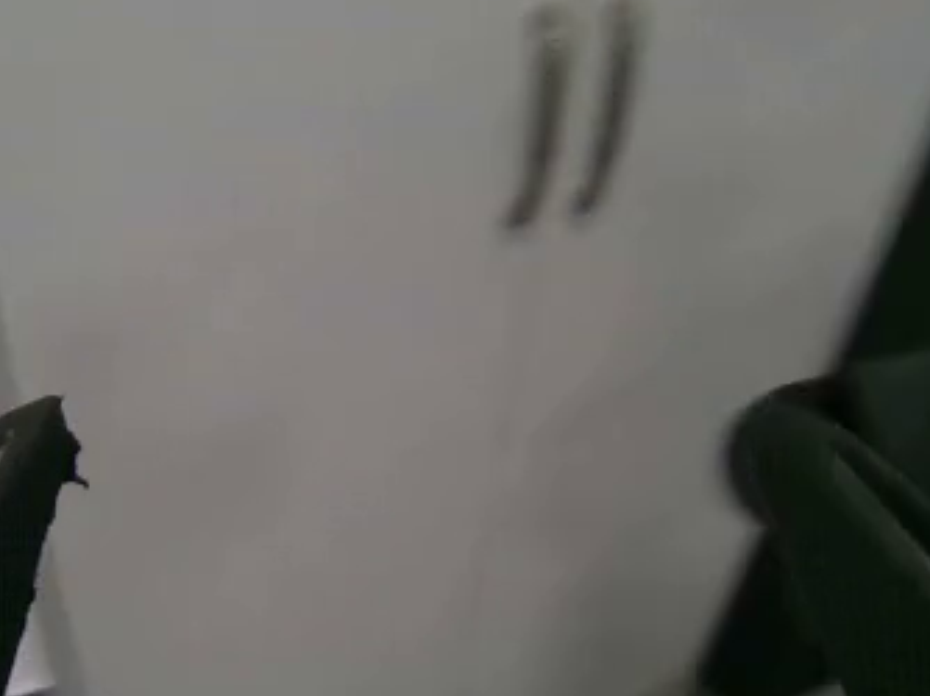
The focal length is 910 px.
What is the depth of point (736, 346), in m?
0.37
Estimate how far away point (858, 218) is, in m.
0.36
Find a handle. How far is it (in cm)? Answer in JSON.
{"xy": [552, 43], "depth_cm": 25.4}
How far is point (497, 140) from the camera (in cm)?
26.2
